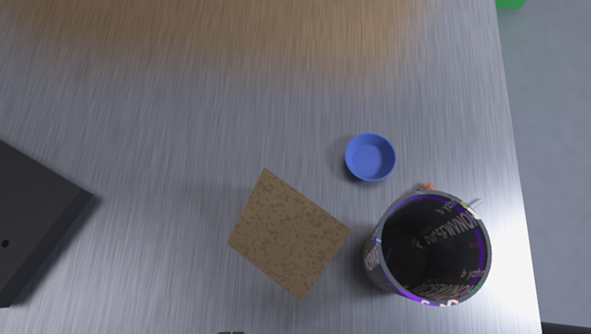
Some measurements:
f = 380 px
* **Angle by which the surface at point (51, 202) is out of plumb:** 90 deg
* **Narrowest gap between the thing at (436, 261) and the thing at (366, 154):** 4.8 cm
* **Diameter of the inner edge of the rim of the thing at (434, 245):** 8.2 cm
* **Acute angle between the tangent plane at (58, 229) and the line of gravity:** 0 deg
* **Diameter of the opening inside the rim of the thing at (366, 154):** 5.5 cm
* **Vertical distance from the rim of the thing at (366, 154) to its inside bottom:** 1.3 cm
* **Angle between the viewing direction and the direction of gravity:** 19 deg
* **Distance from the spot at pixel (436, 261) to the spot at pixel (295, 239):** 14.2 cm
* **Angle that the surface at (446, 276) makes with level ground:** 85 deg
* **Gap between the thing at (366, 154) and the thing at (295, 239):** 6.6 cm
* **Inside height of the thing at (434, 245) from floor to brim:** 11.7 cm
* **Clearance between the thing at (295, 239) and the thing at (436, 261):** 1.7 cm
